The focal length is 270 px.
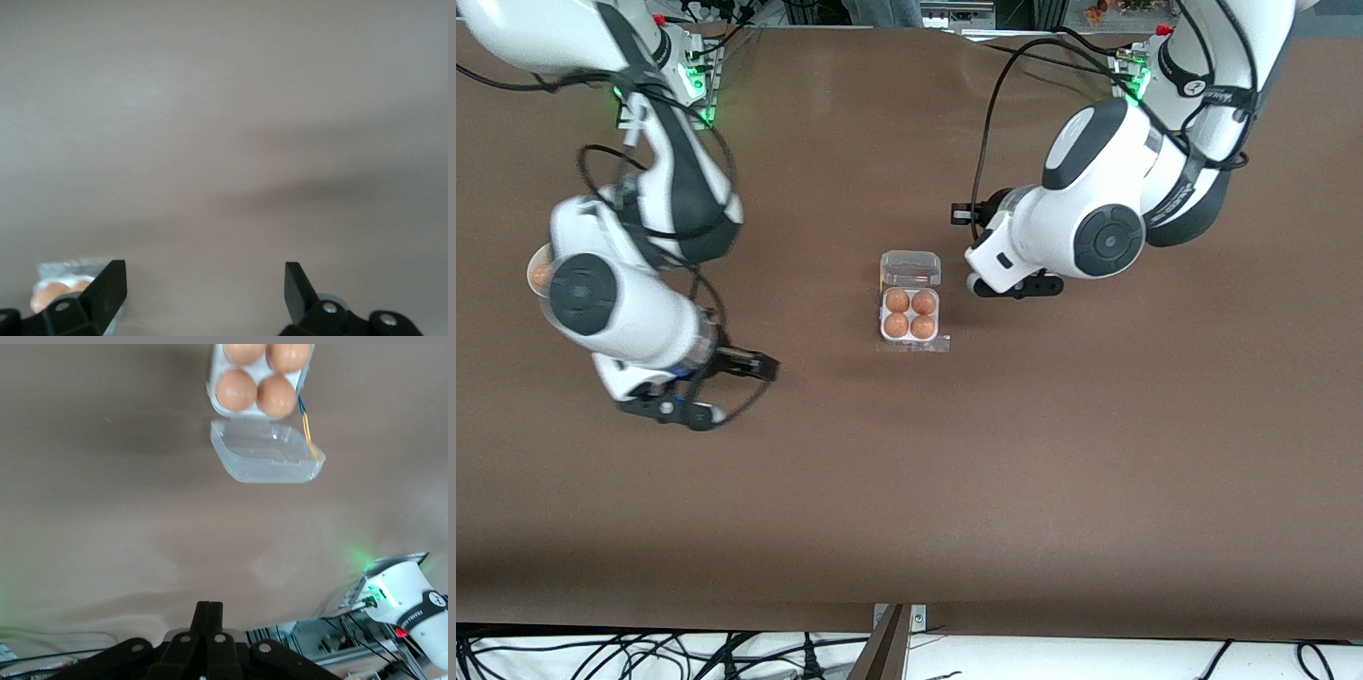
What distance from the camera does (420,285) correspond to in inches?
14.28

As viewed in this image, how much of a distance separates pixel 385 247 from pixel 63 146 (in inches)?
17.91

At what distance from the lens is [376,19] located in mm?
297

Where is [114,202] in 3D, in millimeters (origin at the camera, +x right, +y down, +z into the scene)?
(-157, 47, 380)

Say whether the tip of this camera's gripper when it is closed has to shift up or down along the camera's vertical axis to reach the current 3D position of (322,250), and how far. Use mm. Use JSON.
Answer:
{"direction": "down", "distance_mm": 50}

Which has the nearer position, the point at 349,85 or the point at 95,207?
the point at 349,85

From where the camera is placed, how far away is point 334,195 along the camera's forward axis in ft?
1.14

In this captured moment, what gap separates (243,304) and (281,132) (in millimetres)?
257

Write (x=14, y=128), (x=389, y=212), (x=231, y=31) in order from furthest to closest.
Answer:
(x=14, y=128)
(x=389, y=212)
(x=231, y=31)

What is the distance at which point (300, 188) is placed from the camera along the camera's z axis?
13.73 inches

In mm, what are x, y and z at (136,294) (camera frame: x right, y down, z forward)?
(-138, 194, 414)

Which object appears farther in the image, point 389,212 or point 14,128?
point 14,128

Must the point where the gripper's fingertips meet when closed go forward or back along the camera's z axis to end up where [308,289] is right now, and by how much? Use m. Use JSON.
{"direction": "back", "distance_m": 0.046}

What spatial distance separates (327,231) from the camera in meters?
0.36

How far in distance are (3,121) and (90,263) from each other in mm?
235

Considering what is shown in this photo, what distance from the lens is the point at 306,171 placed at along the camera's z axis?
34.3cm

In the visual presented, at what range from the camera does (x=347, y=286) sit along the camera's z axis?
37.4cm

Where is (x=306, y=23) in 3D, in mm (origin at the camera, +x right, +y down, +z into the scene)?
(92, -165, 305)

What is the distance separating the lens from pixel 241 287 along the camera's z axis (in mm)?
391

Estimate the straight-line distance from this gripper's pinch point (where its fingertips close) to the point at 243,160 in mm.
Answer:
200

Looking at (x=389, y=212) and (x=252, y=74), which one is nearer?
(x=252, y=74)

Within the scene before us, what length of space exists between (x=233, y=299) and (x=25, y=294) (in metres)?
0.34

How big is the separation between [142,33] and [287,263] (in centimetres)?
31.0

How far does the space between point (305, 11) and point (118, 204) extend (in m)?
0.34

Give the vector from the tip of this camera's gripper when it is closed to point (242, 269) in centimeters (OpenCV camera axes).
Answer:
(3.4, 8.4, 22.1)

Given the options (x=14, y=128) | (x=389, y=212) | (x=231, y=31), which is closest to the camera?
(x=231, y=31)

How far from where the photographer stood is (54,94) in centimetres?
35.3
